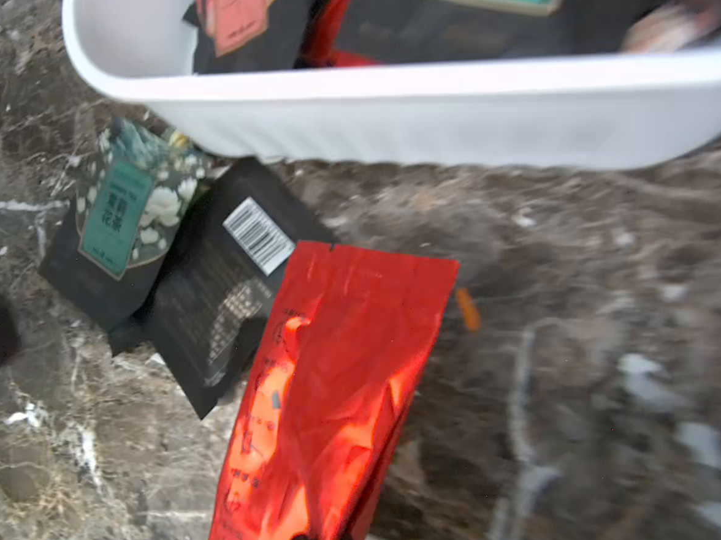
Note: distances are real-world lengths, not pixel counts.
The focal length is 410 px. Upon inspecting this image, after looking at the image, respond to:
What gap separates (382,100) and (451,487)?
0.119m

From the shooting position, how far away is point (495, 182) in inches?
6.53

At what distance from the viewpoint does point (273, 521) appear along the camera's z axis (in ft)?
0.266

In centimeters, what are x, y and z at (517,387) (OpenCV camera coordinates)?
(5.3, 3.9, 14.6)

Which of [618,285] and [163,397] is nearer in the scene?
[618,285]

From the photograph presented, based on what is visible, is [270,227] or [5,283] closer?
[270,227]

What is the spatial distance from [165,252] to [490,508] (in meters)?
0.160

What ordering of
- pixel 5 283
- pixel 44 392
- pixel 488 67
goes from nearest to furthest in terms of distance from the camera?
pixel 488 67
pixel 44 392
pixel 5 283

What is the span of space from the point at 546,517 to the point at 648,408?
4.5cm

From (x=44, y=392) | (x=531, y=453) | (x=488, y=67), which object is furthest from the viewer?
(x=44, y=392)

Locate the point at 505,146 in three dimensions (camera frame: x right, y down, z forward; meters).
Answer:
(0.044, -0.035, 0.138)

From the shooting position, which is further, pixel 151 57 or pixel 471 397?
pixel 151 57

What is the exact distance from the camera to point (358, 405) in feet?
0.271

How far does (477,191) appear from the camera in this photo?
0.547 ft

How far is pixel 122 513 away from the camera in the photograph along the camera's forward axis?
0.169 meters

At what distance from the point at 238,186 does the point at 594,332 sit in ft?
0.503

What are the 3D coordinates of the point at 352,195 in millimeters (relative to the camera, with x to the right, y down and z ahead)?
(-4, -29, 180)

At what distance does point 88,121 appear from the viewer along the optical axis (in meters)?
0.232

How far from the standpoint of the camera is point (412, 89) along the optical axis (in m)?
0.108

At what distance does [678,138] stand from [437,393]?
0.321 feet

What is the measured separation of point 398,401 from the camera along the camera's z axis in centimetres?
8.2

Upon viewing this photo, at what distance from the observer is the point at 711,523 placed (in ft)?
0.413

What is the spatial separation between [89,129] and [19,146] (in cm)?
5.8
